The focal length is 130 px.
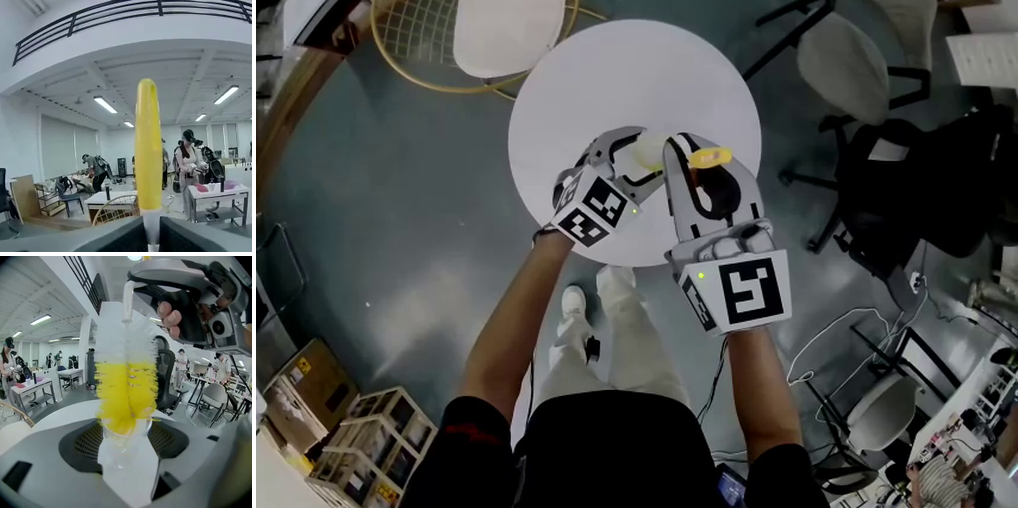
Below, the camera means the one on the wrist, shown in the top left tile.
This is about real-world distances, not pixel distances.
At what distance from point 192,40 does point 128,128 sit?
4.332 meters

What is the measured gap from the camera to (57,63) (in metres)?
1.887

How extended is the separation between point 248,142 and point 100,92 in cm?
586.6

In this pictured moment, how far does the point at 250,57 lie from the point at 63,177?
18.601ft

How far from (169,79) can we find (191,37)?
149.8cm

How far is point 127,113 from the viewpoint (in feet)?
16.516

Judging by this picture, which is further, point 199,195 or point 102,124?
point 102,124

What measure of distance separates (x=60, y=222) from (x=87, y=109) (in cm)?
343.9

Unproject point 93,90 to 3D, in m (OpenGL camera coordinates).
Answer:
(-0.819, 0.882, -3.378)

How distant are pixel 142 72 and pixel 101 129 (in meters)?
3.623

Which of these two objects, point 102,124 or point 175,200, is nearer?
point 175,200

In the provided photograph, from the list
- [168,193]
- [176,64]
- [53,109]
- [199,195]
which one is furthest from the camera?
[53,109]

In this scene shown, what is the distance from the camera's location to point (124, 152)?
213.34 inches

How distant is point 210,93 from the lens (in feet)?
11.037

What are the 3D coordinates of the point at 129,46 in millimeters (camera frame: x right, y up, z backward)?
(15, 1027, -1641)

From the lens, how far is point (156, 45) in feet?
5.228

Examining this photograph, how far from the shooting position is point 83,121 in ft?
17.287

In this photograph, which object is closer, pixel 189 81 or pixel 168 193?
pixel 189 81

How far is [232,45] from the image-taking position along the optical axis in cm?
132.7

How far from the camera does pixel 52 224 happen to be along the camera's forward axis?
2.079m

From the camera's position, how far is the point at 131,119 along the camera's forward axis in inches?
208.85

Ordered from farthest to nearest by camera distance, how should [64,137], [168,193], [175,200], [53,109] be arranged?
1. [64,137]
2. [53,109]
3. [168,193]
4. [175,200]

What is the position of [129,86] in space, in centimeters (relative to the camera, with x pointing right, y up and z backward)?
(7.8, 96.5, -325.2)
